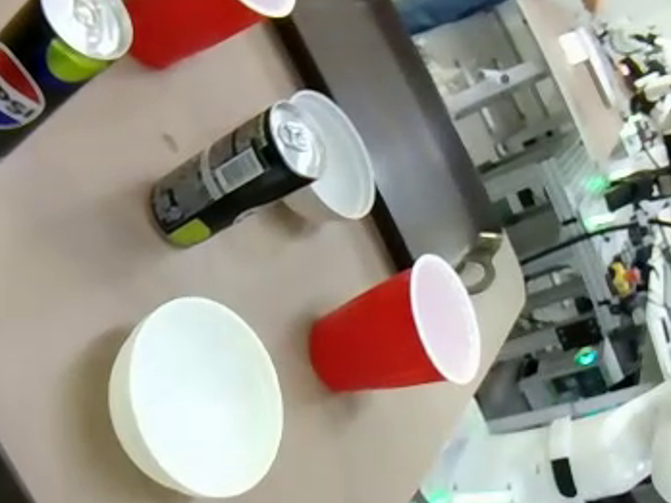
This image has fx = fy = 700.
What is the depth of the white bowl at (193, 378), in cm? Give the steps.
Real size ≈ 10.9 cm
Edges: (196, 297), (196, 496)
Size in pixels = 496 - 297 = 199 px
Distance = focal length · real size / size in pixels = 700 · 10.9 / 199 = 38.3 cm
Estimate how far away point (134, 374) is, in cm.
34.5
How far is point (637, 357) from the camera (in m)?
2.002
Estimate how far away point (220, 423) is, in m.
0.390
